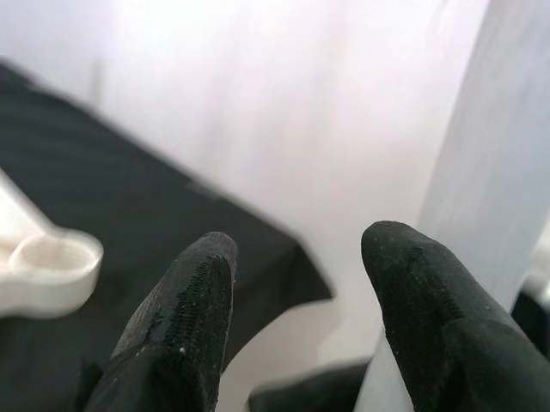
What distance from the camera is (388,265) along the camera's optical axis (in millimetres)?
79

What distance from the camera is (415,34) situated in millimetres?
460

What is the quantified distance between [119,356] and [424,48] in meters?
0.515

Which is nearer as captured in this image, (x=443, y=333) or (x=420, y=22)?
(x=443, y=333)

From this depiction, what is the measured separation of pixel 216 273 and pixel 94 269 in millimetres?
223

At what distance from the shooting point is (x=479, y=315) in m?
0.060

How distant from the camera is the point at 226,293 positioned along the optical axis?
8.1 centimetres

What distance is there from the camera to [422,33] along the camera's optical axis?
0.456 m

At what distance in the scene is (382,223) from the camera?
101mm

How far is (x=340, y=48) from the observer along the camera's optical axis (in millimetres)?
515

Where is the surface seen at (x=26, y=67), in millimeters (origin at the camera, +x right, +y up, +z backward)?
(-634, 348, -879)

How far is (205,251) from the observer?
3.18 inches

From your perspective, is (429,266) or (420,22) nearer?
(429,266)

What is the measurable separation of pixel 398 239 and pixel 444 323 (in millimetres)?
27

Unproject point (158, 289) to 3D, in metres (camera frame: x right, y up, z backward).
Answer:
(-0.024, -0.017, -0.071)

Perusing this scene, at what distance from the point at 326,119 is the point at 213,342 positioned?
520 millimetres

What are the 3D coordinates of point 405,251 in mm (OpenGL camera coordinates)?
(29, -10, -79)

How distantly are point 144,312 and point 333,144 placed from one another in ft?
1.707

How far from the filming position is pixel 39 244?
0.818ft

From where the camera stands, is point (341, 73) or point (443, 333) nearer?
point (443, 333)

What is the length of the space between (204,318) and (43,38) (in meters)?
1.062
